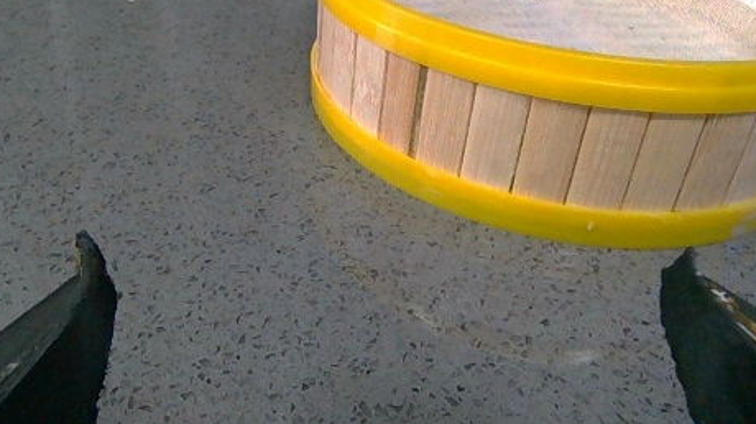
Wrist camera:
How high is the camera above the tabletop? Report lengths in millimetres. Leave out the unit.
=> 142
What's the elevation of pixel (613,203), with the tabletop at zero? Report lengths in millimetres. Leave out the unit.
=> 20
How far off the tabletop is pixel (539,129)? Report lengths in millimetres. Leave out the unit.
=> 43
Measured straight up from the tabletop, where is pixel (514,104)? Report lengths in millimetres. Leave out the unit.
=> 49
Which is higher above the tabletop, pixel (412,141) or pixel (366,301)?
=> pixel (412,141)
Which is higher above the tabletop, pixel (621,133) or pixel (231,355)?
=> pixel (621,133)
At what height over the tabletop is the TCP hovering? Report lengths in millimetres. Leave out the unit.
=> 70
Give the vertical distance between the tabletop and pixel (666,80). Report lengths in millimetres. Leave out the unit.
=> 63
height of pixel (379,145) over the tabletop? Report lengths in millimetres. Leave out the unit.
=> 15
